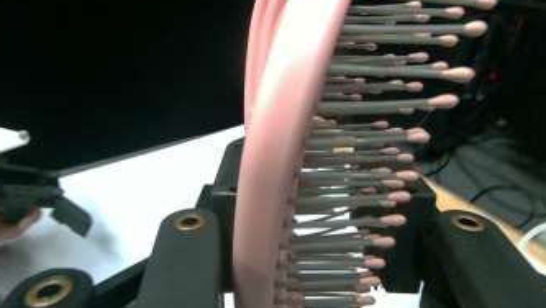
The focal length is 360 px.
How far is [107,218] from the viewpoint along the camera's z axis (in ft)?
1.404

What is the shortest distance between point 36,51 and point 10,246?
561 millimetres

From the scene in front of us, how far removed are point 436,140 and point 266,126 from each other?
167.9cm

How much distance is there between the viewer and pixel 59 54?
80.2 cm

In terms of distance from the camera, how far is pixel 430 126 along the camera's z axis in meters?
1.548

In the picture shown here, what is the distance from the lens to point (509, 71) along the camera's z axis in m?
1.733

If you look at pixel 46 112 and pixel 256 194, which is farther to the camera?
pixel 46 112

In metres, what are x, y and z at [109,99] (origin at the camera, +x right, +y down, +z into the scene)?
(-0.412, -0.138, 0.890)

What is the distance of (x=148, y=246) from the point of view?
15.53 inches

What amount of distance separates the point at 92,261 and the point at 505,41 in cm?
199.2

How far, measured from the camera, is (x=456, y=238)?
6.8 centimetres

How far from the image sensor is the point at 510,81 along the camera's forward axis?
172.4 centimetres

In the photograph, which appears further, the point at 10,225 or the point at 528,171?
the point at 528,171

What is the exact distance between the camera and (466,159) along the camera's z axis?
172.5 cm

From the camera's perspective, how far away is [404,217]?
79 millimetres

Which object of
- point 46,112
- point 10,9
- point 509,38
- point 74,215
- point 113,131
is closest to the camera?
point 74,215

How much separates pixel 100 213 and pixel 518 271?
455 millimetres

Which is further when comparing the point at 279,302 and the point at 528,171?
the point at 528,171

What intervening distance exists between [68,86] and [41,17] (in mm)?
156

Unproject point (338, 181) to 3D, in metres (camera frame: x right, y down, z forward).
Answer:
(0.014, 0.006, 0.076)

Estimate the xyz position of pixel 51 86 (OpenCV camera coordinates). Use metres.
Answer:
(-0.512, -0.157, 0.814)

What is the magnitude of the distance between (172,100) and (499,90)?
1591 millimetres

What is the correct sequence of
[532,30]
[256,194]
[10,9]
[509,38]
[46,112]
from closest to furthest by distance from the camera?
1. [256,194]
2. [10,9]
3. [46,112]
4. [532,30]
5. [509,38]
